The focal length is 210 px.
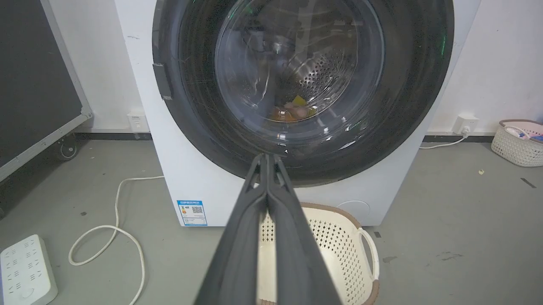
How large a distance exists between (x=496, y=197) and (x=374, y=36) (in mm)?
900

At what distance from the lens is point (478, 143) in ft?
3.587

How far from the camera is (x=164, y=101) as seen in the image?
0.400m

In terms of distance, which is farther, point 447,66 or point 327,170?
point 327,170

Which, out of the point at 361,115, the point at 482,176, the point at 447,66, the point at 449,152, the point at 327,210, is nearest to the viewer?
the point at 447,66

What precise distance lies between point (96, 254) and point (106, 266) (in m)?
0.063

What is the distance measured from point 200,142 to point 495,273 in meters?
0.857

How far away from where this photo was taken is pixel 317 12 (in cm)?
34.6

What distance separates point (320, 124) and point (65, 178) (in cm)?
106.3

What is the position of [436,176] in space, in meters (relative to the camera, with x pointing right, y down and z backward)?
(0.713, 0.126, -0.874)

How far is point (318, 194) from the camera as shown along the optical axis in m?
0.548

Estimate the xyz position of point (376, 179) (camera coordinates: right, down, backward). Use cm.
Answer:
(26.8, 8.1, -52.5)

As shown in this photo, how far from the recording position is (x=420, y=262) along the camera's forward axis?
1.868ft

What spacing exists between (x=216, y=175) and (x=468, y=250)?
77.5cm

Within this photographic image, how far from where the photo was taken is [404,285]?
52.0 centimetres

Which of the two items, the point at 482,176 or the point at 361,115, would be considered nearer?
the point at 361,115

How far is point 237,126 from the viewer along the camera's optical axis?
1.423ft

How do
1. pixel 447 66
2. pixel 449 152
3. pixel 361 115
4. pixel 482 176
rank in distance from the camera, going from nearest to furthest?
pixel 447 66, pixel 361 115, pixel 482 176, pixel 449 152

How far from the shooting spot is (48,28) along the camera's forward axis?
74.2cm

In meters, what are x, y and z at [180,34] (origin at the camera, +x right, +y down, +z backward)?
(-0.145, -0.182, -0.325)

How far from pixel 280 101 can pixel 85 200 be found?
81.8cm

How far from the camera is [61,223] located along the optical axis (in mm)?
650

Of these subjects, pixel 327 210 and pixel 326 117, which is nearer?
pixel 326 117
